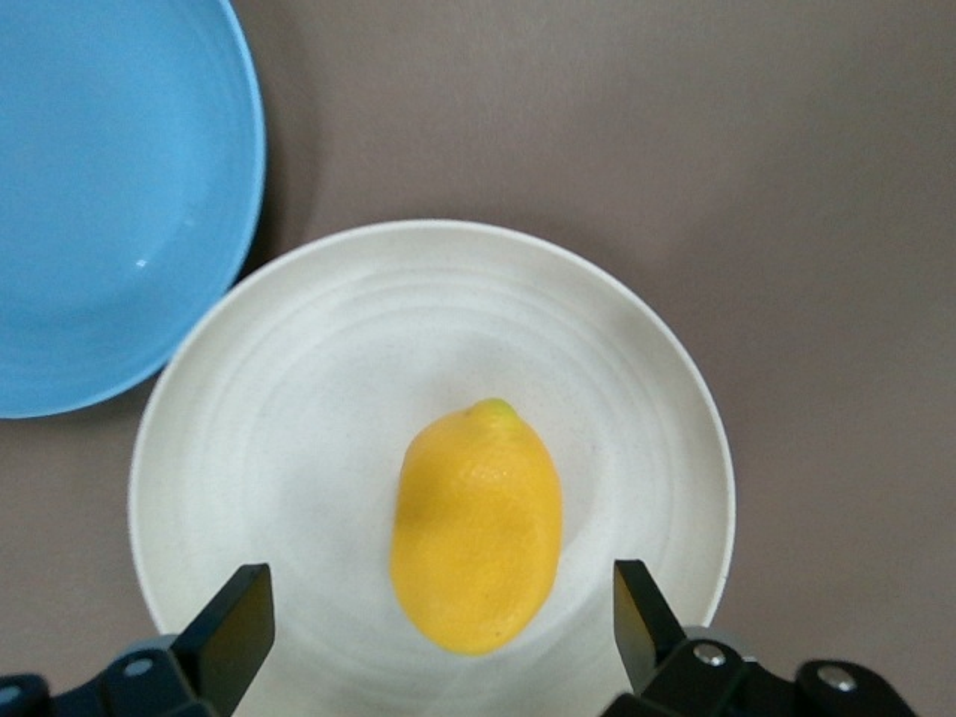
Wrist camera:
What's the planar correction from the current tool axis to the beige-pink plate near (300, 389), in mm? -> Left: 61 mm / up: 40 mm
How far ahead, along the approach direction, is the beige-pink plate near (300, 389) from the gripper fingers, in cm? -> 7.5 cm
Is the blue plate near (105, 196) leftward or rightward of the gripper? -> Left
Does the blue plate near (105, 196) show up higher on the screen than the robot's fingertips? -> Yes
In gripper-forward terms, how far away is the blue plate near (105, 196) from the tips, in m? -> 0.075 m
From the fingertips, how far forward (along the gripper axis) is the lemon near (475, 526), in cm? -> 2.8 cm
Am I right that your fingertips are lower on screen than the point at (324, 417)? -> Yes
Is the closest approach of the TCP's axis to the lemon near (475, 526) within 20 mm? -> Yes
